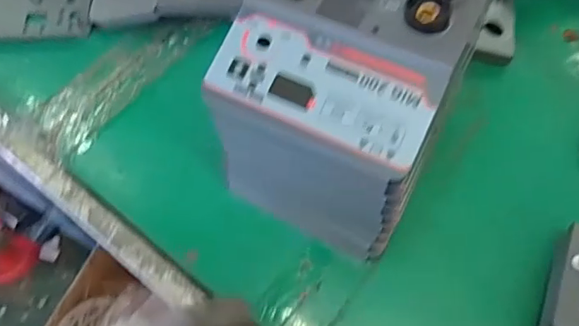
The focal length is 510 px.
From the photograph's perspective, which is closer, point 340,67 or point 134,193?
point 340,67

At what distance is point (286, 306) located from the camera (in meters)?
0.419

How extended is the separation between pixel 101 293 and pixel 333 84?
0.608m

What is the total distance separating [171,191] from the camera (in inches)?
18.67

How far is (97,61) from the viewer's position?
546mm

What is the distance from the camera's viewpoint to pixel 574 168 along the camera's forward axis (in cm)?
44.4

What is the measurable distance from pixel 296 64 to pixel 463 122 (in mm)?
216

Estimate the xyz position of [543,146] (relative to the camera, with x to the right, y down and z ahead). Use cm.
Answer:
(23.6, -1.5, 45.0)

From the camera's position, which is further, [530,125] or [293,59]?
[530,125]

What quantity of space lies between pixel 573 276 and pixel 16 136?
20.03 inches

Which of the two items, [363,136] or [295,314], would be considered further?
[295,314]

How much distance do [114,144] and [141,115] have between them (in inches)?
1.46

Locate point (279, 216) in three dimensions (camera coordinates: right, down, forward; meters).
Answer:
(-0.008, 0.045, 0.442)

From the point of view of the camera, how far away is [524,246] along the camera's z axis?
1.422ft

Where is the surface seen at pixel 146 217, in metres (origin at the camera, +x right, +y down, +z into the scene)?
(-0.125, 0.047, 0.467)

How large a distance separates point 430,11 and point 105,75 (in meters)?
0.355

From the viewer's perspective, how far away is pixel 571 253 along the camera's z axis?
383 millimetres

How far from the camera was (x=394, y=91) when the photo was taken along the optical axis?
0.318 m

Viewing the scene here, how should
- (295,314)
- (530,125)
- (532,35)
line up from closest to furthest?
1. (295,314)
2. (530,125)
3. (532,35)

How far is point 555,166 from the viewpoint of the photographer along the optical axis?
17.52 inches

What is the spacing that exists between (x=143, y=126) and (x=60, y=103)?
0.091m

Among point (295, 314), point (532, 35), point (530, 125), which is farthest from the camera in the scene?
point (532, 35)

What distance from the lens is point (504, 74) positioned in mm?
492
